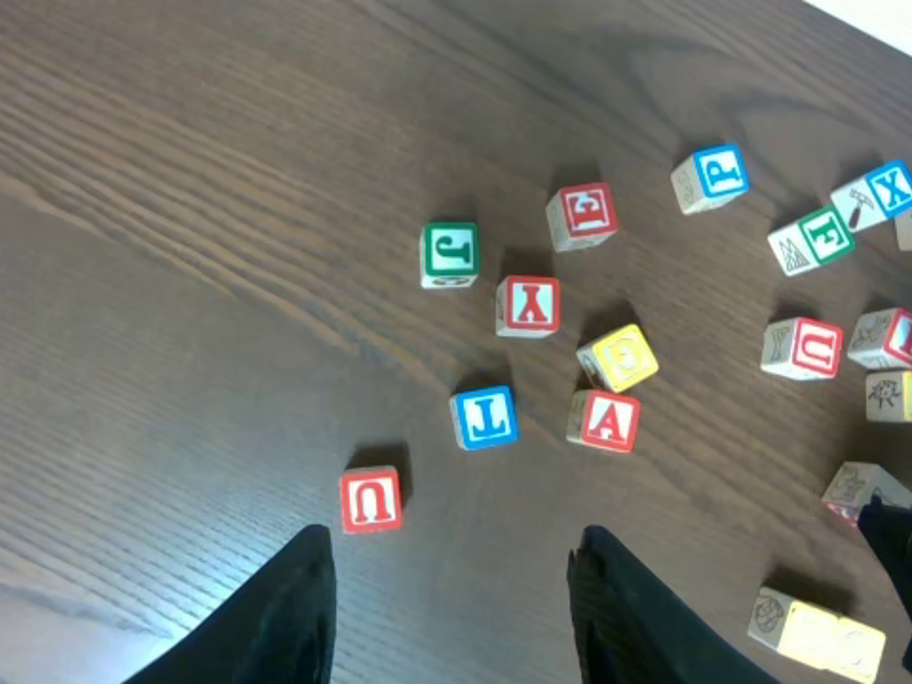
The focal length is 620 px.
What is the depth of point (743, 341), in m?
0.388
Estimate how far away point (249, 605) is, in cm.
6.9
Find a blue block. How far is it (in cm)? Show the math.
Position in the image: (485, 411)
Endpoints: (479, 389), (489, 447)
Span in pixels = √((489 − 479)² + (447 − 389)²) = 59 px
Actual span ≈ 3.2 cm
Depth = focal length × actual span / span in pixels = 620 × 3.2 / 59 = 33.6 cm
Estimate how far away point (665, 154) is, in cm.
39.7
